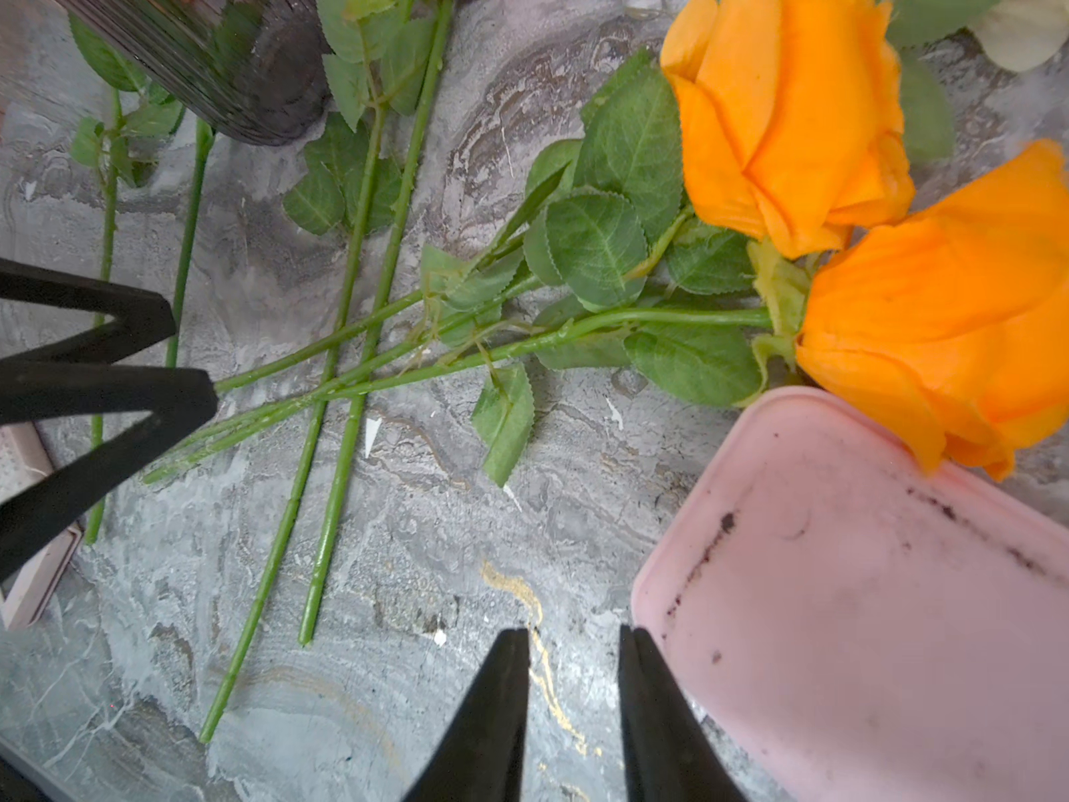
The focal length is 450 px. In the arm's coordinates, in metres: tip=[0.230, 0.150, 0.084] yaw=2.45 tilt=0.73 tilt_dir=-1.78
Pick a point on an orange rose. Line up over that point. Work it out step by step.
Orange rose: at (961, 332)
Where the gripper would land: (638, 598)
Offset right in the picture ~ 0.078 m
Offset up in the picture ~ 0.063 m
Picture right, in the arm's axes = (cos(yaw), sin(yaw)) = (cos(2.45), sin(2.45)) = (-0.770, 0.638)
Picture up, in the arm's axes = (-sin(yaw), cos(yaw)) = (-0.638, -0.770)
Move = offset right * picture right + offset up * picture up = 0.078 * (-0.770, 0.638) + 0.063 * (-0.638, -0.770) = (-0.100, 0.001) m
Target = tip + move = (0.230, 0.150) + (-0.100, 0.001) = (0.130, 0.151) m
Distance to move = sqrt((-0.100)**2 + 0.001**2) = 0.100 m
Lined up before moving (within 0.02 m)? 0.100 >= 0.02, so no
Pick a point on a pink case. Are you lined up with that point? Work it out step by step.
Pink case: at (907, 639)
Where the gripper would land: (638, 598)
Offset right in the picture ~ 0.069 m
Offset up in the picture ~ -0.001 m
Picture right, in the arm's axes = (cos(yaw), sin(yaw)) = (cos(2.45), sin(2.45)) = (-0.770, 0.638)
Picture up, in the arm's axes = (-sin(yaw), cos(yaw)) = (-0.638, -0.770)
Move = offset right * picture right + offset up * picture up = 0.069 * (-0.770, 0.638) + (-0.001) * (-0.638, -0.770) = (-0.052, 0.045) m
Target = tip + move = (0.230, 0.150) + (-0.052, 0.045) = (0.178, 0.195) m
Distance to move = sqrt((-0.052)**2 + 0.045**2) = 0.069 m
Lined up (within 0.02 m)? 0.069 >= 0.02, so no
